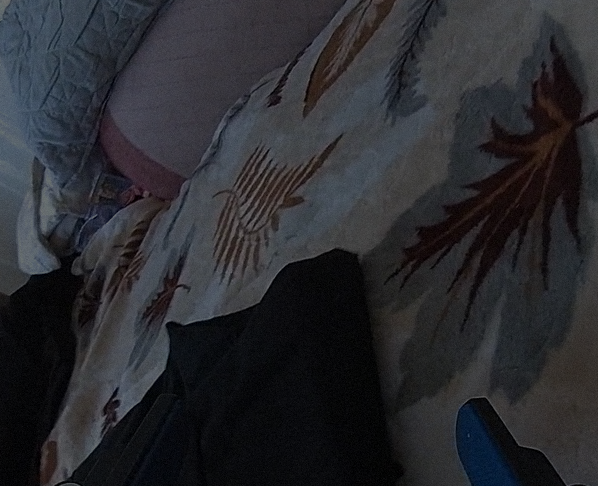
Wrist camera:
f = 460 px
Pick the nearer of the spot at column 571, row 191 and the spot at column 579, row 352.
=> Comparing how far the spot at column 571, row 191 and the spot at column 579, row 352 are from the camera, the nearer is the spot at column 579, row 352.
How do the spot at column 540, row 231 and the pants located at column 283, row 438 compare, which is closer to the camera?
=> Out of the spot at column 540, row 231 and the pants located at column 283, row 438, closest to the camera is the spot at column 540, row 231.
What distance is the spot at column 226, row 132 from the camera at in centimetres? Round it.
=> Relative to the camera, the spot at column 226, row 132 sits at a depth of 55 centimeters.
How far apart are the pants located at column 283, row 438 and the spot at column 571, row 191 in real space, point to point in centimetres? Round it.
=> The Euclidean distance from the pants located at column 283, row 438 to the spot at column 571, row 191 measures 14 centimeters.
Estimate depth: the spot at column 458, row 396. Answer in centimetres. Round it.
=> The spot at column 458, row 396 lies at roughly 14 centimeters from the camera.
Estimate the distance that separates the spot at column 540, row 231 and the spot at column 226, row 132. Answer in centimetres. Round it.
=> The vector from the spot at column 540, row 231 to the spot at column 226, row 132 has a length of 46 centimeters.
